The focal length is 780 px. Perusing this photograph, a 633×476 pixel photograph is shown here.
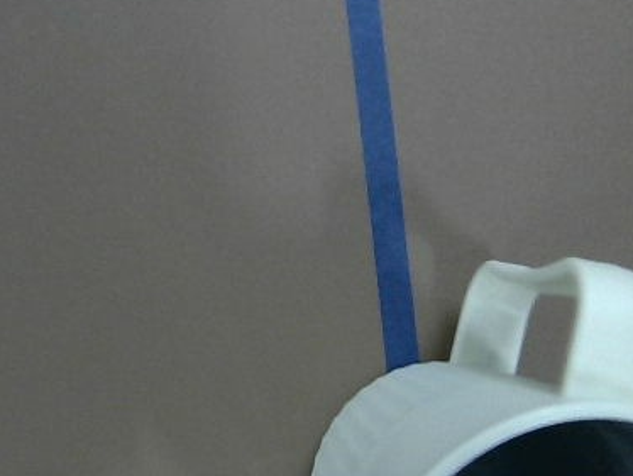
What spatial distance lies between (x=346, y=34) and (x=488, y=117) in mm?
49

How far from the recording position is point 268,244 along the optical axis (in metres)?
0.23

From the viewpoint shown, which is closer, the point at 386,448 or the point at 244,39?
the point at 386,448

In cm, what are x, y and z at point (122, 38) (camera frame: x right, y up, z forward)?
(-5.7, 5.9, 22.6)

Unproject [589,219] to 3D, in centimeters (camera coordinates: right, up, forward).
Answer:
(8.1, 0.6, 23.8)

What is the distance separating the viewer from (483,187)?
0.773ft

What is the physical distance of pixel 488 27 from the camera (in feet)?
0.78

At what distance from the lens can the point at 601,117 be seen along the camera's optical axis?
0.24 meters

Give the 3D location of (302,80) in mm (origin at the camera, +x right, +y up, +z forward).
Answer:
(-4, 47, 231)

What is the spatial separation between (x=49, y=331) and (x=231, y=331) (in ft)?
0.17

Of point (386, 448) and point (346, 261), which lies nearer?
point (386, 448)

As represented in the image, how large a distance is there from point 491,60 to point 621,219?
0.202 feet

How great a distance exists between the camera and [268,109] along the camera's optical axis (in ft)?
0.75

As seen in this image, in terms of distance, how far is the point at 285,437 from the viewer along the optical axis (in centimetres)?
22.7

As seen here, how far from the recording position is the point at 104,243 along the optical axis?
223mm

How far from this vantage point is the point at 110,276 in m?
0.22

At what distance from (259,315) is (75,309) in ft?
0.17

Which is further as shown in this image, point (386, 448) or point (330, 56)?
point (330, 56)

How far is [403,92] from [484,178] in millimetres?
35

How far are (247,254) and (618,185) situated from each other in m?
0.11

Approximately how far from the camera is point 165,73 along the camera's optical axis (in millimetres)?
227
